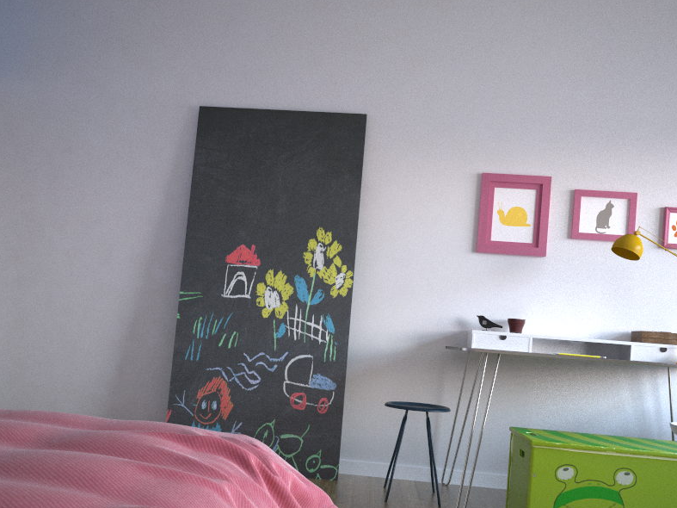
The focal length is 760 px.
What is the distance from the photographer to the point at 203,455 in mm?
1830

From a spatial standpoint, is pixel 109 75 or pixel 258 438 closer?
pixel 258 438

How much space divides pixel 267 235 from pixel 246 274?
25 cm

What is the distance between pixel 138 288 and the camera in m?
4.34

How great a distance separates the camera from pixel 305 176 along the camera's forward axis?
4.29m

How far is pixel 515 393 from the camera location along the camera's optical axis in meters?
4.18

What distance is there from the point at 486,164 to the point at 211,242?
1588 mm

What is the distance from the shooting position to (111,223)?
4.39 m

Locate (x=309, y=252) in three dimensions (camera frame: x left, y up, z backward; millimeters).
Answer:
(162, 5, -4204)

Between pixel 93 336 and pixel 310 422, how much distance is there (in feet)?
4.51

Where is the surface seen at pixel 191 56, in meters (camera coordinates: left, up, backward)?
(0.85, 1.14, -4.48)

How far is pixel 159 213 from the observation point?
4.39 m

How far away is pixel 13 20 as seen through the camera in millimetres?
4556

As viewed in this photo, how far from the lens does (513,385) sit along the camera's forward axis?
13.7 ft

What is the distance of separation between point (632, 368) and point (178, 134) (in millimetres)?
2844

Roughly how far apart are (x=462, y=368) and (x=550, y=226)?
0.92 meters

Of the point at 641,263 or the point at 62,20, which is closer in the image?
the point at 641,263

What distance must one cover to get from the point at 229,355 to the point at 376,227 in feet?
3.56

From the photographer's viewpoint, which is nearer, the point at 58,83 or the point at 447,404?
the point at 447,404

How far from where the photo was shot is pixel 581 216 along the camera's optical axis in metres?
4.26

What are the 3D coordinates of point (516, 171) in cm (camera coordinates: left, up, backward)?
(-98, 45, -431)
